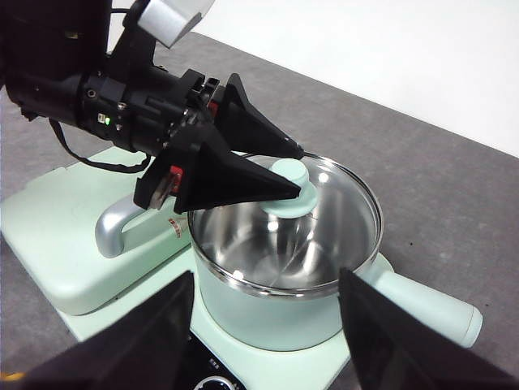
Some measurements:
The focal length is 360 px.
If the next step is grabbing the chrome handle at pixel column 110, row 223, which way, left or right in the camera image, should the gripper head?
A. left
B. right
A. left
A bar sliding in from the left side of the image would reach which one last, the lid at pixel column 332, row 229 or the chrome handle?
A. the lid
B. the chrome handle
A. the lid
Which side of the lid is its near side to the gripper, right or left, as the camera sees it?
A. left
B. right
A. left
